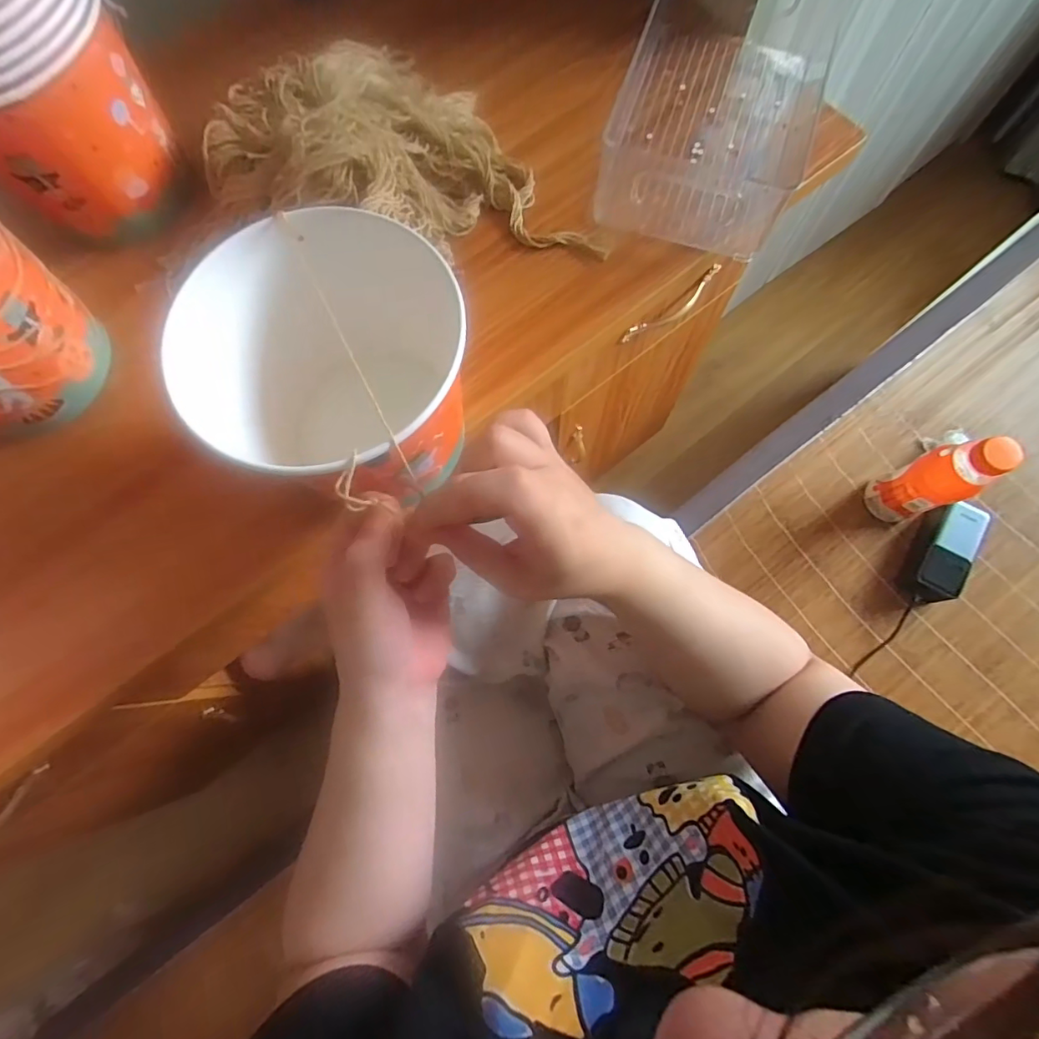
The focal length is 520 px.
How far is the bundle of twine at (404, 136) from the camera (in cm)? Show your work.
Edges: (204, 169), (608, 252)
Physical span ≈ 34.4 cm
Apparent span = √((608 − 204)² + (252 − 169)²) = 412 px
Depth = focal length × physical span ÷ apparent span = 520 × 34.4 ÷ 412 = 43.4 cm
